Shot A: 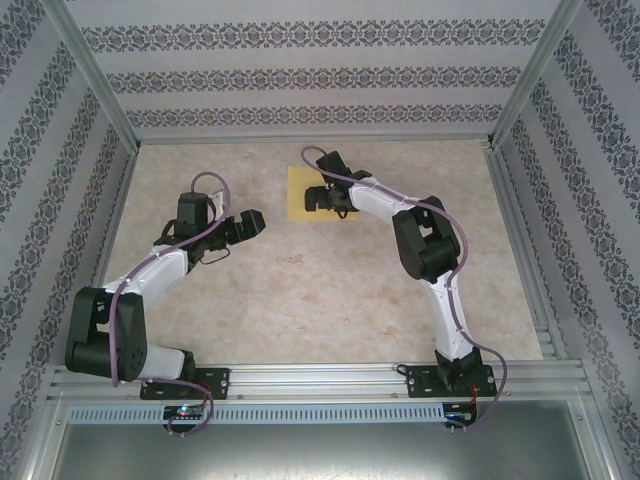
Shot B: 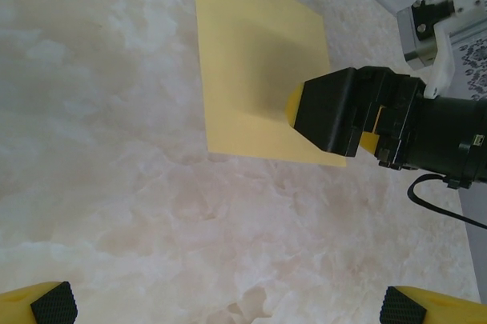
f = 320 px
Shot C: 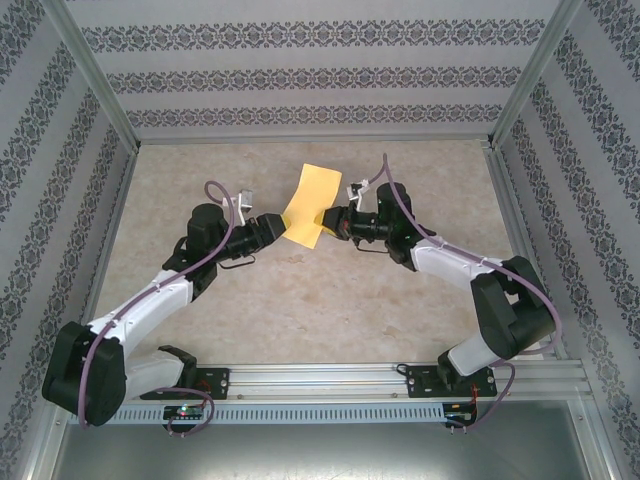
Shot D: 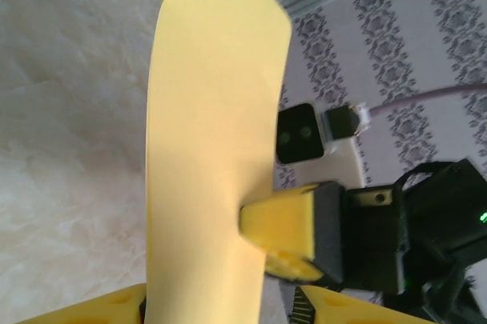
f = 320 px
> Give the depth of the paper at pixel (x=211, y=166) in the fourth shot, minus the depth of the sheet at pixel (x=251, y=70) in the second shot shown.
-148 millimeters
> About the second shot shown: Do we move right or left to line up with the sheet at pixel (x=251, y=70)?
right
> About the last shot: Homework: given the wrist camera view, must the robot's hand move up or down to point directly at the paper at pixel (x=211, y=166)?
up
